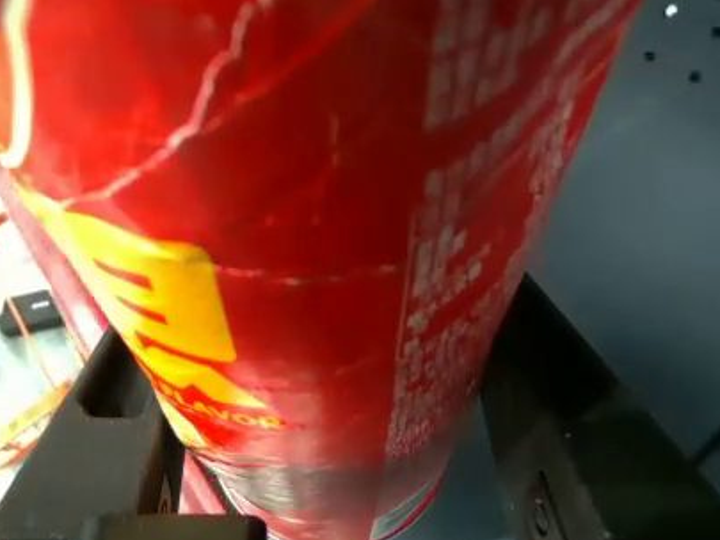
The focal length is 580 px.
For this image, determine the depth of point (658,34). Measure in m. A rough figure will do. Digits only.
0.31
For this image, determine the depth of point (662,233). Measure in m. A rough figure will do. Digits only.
0.29
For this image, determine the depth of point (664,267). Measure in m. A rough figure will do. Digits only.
0.28
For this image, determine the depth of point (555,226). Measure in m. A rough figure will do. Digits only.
0.30
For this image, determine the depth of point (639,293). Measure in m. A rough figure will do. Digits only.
0.27
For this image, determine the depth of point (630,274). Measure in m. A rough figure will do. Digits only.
0.28
